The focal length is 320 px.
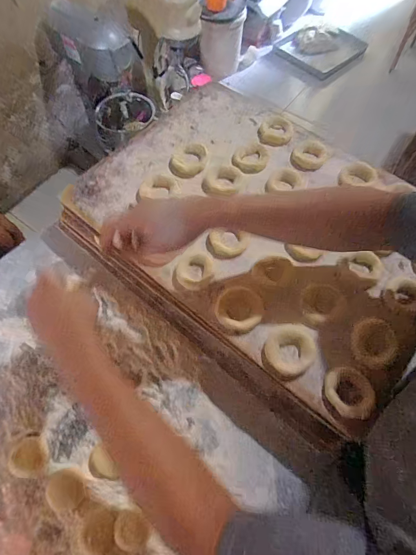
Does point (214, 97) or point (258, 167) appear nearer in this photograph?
point (258, 167)

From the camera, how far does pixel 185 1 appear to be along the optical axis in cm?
139.6

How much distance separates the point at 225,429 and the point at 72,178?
1779 millimetres

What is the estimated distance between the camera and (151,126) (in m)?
0.646

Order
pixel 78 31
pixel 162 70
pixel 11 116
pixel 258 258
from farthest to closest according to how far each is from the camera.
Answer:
pixel 162 70, pixel 11 116, pixel 78 31, pixel 258 258

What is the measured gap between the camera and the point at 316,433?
462 mm

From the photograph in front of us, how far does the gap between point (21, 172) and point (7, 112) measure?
1.029ft

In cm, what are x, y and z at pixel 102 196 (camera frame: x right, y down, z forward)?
(-18.3, -14.1, 56.6)

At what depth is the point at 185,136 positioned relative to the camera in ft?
2.049

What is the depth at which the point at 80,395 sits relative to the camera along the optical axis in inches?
13.74

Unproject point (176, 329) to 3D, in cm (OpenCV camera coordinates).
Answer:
(-5.3, 8.7, 54.4)

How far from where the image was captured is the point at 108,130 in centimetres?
165.7

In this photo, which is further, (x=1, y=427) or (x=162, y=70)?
(x=162, y=70)

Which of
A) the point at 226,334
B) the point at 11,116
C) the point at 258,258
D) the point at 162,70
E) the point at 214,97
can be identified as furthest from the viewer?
the point at 162,70

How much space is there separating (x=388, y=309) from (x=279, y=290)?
6.33 inches

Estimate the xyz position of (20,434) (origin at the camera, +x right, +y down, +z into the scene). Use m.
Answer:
(-0.274, 0.228, 0.473)

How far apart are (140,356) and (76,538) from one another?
241 mm

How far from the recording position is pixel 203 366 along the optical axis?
0.516 meters

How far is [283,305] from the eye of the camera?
1.530 feet

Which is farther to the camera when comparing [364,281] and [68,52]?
[68,52]

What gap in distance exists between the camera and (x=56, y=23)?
3.968 ft

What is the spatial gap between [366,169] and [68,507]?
2.306 feet

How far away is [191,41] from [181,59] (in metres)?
0.135
